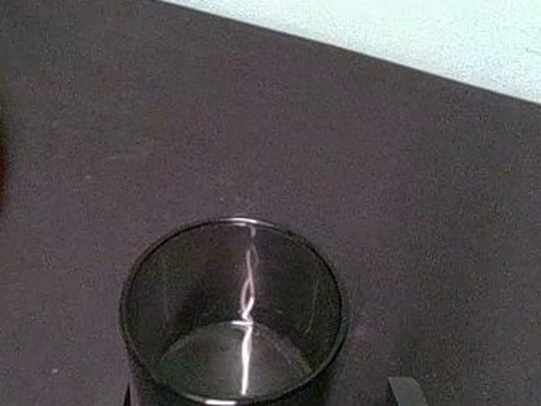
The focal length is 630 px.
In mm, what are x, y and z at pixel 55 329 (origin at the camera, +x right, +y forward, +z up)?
(-86, 246, -50)

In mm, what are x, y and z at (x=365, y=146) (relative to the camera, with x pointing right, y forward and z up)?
(49, 331, 29)

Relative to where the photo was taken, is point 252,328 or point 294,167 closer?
point 252,328

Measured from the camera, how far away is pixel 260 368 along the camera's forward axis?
0.236 m

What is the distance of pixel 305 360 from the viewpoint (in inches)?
9.25

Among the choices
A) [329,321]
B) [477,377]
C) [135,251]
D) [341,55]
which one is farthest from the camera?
[341,55]

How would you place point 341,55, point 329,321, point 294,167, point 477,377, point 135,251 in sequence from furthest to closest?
1. point 341,55
2. point 294,167
3. point 135,251
4. point 477,377
5. point 329,321

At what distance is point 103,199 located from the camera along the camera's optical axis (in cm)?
29.7

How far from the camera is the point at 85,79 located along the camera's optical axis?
1.195 ft

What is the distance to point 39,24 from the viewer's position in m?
0.404

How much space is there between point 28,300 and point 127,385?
101 mm

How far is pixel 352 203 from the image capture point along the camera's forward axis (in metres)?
0.303

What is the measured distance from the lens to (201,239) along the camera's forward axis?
0.217 metres

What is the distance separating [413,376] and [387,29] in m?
0.217

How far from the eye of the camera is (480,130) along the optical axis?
13.53 inches

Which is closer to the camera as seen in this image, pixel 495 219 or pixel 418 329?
pixel 418 329

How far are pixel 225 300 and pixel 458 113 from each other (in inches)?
7.40

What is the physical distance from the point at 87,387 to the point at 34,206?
101 millimetres

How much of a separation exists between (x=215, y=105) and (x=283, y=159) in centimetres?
5.7

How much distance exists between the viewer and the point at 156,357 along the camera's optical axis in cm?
23.0

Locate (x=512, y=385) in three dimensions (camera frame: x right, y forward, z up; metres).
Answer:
(0.090, 0.239, -0.068)

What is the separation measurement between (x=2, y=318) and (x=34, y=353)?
23mm
